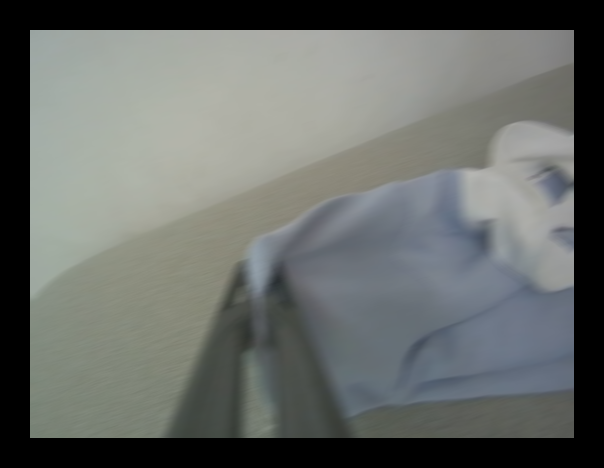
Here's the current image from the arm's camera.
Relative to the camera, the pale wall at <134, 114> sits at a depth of 413 mm.
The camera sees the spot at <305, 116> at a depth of 517 mm.
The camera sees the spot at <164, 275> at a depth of 324 mm.
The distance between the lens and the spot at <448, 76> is 564 mm.
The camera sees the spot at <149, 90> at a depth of 399 mm.
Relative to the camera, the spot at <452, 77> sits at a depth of 568 mm.
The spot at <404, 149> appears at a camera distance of 423 mm.
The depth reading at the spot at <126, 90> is 386 mm.
